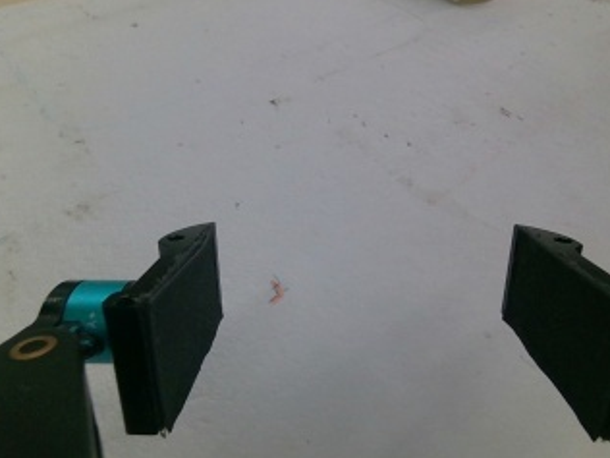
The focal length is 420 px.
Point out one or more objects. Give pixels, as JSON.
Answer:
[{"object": "cloth", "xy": [468, 0]}]

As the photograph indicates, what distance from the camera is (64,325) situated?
0.077m

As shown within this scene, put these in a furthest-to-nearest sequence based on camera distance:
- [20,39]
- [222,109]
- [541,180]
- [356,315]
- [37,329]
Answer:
[20,39] → [222,109] → [541,180] → [356,315] → [37,329]

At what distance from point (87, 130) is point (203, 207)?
3.87 inches

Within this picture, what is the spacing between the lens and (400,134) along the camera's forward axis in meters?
0.247

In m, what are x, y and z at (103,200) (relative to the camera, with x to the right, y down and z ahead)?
(-0.101, -0.014, 0.214)

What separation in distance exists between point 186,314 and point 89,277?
0.122m

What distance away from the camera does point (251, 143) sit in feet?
0.791

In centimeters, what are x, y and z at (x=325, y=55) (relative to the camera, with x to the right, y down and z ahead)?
(1.5, -12.7, 30.6)

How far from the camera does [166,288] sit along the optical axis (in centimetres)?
7.6

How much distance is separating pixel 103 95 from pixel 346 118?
0.156 m

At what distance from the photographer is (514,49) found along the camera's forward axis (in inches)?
12.32

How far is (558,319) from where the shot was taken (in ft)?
0.262

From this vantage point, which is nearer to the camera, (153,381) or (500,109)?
(153,381)

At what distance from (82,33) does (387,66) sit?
0.232 m

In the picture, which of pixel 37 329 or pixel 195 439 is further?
pixel 195 439

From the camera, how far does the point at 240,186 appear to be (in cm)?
21.9

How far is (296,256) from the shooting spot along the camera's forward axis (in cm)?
19.1
